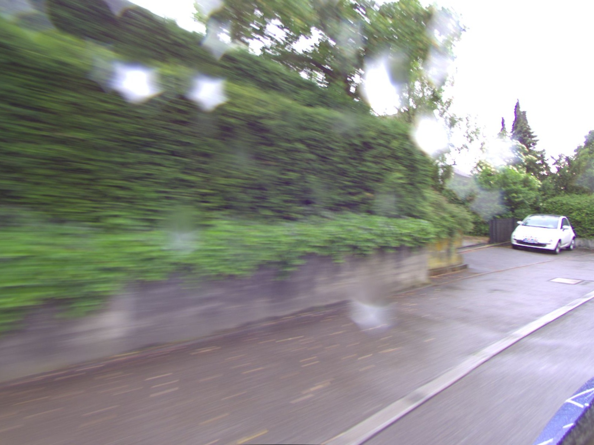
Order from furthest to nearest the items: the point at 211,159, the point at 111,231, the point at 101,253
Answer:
the point at 211,159 > the point at 111,231 > the point at 101,253

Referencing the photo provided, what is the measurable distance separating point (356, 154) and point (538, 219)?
13659 millimetres

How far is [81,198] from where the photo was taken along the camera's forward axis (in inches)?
160

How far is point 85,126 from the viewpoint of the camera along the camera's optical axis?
3875 mm

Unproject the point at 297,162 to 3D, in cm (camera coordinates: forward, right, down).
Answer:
(621, 0, -97)

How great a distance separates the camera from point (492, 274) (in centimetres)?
957

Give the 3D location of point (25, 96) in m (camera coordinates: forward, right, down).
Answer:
(3.41, -2.60, -1.16)

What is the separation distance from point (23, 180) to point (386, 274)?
5815 mm

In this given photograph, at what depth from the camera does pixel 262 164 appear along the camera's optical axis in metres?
5.80

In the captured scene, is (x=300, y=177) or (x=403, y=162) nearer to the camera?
(x=300, y=177)

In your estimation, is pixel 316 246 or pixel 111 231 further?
pixel 316 246

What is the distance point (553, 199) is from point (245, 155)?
61.4 ft

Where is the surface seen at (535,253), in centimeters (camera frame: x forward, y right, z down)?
(1374, 863, 108)

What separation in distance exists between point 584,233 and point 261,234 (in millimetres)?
18888

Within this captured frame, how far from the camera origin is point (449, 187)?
19947mm

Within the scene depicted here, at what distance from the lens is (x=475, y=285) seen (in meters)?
8.10

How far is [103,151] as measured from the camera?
4.03 meters

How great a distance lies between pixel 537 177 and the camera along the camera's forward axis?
18.5 m

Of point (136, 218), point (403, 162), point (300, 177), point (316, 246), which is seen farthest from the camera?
point (403, 162)

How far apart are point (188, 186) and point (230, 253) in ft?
3.47

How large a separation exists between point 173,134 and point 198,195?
85 centimetres

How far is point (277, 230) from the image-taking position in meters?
5.21

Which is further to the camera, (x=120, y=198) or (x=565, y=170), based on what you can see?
(x=565, y=170)
